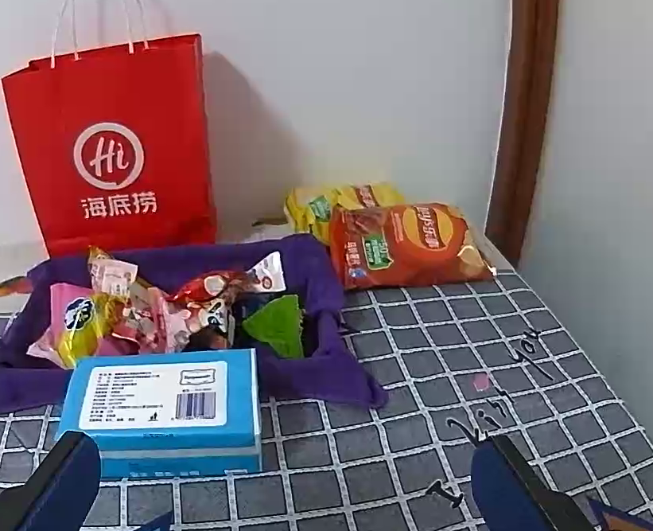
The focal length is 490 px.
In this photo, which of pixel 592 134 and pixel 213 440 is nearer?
pixel 213 440

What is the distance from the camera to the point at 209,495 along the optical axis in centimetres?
33.3

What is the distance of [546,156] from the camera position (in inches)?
27.81

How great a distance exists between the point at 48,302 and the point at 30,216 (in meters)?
0.22

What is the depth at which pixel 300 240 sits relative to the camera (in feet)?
1.91

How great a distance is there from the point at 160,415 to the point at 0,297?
1.220 ft

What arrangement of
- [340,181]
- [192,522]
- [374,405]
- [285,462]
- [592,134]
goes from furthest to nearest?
1. [340,181]
2. [592,134]
3. [374,405]
4. [285,462]
5. [192,522]

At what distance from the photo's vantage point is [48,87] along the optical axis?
1.483 feet

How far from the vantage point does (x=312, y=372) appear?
1.377ft

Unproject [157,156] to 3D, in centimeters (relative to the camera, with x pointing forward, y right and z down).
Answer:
(52.8, -19.0, -12.7)

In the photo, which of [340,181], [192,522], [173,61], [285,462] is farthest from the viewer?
[340,181]

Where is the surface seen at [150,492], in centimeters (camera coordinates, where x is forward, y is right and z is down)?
(32.9, -13.3, 17.3)

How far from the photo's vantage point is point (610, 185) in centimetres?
57.8

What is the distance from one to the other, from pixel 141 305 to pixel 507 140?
60.4cm

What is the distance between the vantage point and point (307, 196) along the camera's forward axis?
653mm

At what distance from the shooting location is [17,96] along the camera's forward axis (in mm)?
446

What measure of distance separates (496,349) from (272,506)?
285mm

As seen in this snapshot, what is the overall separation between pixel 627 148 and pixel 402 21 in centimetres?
34.9

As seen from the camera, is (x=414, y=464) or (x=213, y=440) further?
(x=414, y=464)

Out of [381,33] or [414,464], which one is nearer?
[414,464]

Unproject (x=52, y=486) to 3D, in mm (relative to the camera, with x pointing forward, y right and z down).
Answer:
(79, -54, 43)

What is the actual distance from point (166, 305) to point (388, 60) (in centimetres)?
45.8

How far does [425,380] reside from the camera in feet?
1.46
